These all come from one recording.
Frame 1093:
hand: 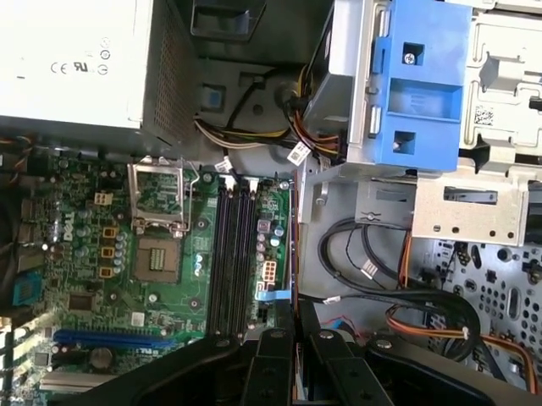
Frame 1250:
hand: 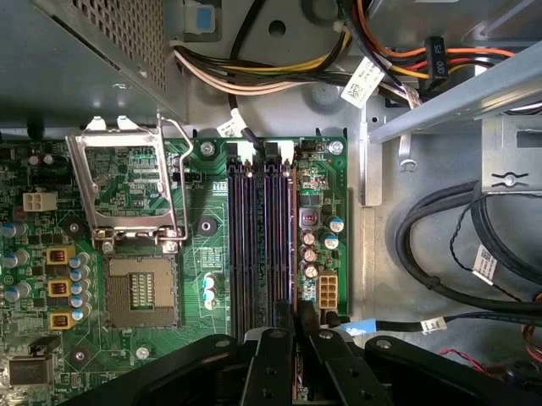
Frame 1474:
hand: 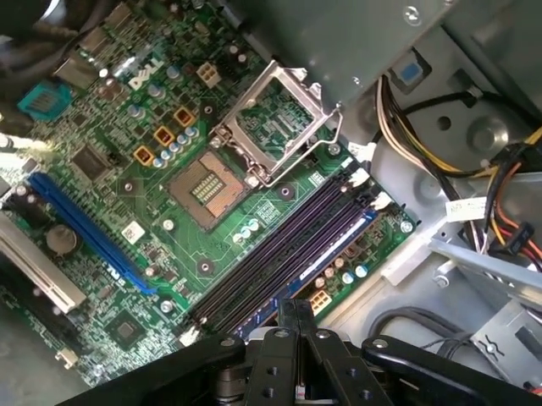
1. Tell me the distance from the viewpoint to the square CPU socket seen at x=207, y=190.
~22.5 cm
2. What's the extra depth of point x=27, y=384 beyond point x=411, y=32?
~10.5 cm
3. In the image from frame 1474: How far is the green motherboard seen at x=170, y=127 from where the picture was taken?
~22.3 cm
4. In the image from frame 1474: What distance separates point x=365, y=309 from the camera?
~24.5 cm
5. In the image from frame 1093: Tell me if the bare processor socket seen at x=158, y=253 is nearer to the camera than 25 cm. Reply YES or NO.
NO
